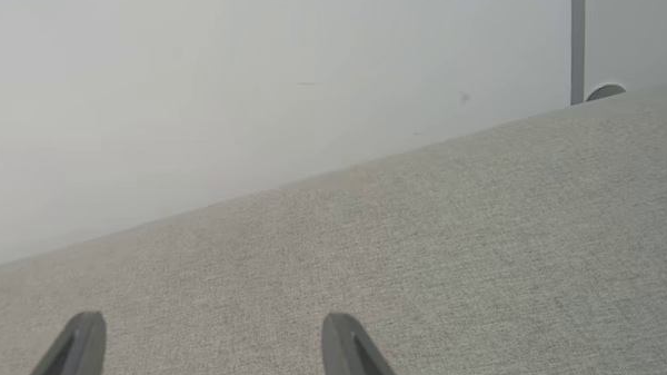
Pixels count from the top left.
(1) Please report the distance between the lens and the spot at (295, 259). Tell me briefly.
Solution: From the lens, the spot at (295, 259) is about 0.330 m away.
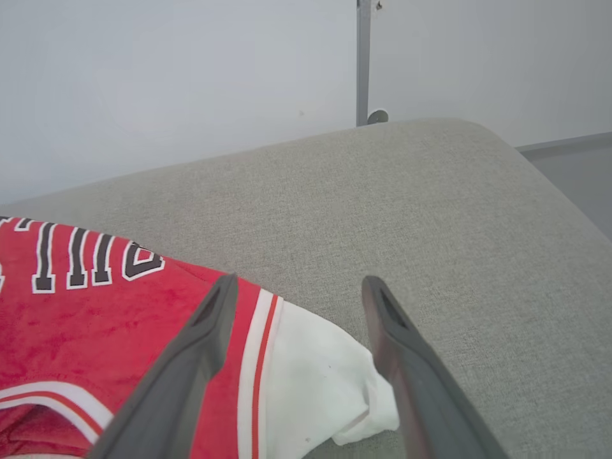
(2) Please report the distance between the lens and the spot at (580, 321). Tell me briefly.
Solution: From the lens, the spot at (580, 321) is about 0.221 m away.
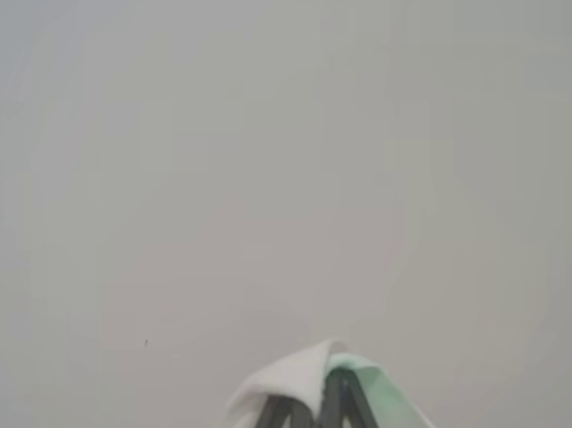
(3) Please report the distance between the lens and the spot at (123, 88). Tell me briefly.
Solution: From the lens, the spot at (123, 88) is about 0.425 m away.
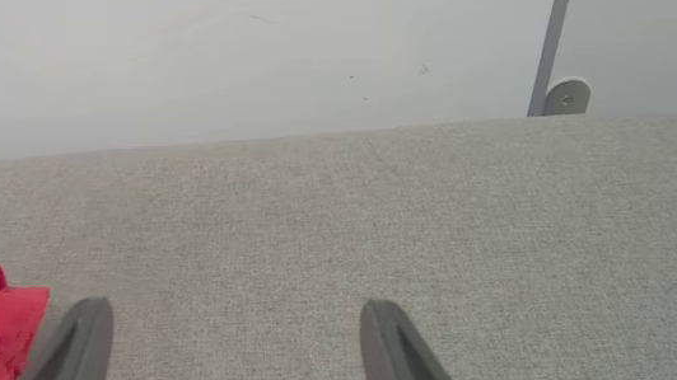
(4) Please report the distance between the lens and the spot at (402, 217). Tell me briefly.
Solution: From the lens, the spot at (402, 217) is about 0.352 m away.
